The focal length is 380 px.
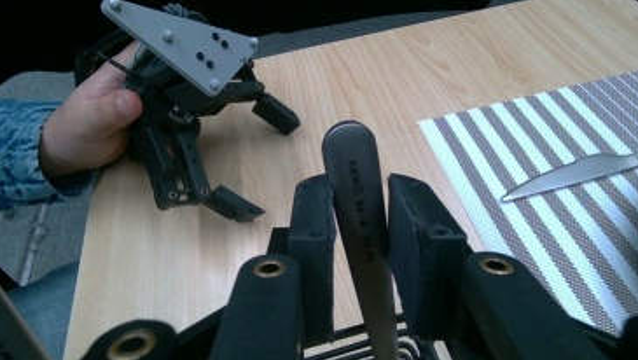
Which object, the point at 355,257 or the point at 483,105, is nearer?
the point at 355,257

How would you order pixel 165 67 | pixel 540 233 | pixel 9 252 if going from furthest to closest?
1. pixel 9 252
2. pixel 540 233
3. pixel 165 67

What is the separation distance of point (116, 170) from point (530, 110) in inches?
14.80

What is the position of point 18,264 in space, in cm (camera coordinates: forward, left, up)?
(112.7, 88.0, -24.9)

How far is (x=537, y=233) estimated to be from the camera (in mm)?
264

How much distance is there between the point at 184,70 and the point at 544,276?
0.26 metres

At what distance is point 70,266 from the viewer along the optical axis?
365 millimetres

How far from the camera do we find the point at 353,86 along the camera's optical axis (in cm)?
37.9

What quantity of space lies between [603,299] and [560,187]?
0.09m

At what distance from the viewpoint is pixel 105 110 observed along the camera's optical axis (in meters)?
0.25

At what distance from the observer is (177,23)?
220 millimetres

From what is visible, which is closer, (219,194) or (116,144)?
(219,194)

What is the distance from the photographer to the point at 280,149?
0.34 meters

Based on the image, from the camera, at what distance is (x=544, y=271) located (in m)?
0.25

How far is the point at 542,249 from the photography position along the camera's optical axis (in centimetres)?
25.7

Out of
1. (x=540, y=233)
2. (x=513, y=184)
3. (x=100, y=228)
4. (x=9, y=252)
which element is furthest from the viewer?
(x=9, y=252)

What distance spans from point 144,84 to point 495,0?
1.47m

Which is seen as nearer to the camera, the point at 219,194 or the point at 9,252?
the point at 219,194

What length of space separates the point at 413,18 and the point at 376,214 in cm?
147.0

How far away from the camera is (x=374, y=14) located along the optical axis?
1364mm

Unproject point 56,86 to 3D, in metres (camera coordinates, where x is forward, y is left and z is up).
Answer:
(1.501, 1.025, 0.366)

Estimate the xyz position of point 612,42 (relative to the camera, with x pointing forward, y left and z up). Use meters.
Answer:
(0.377, -0.300, 0.140)
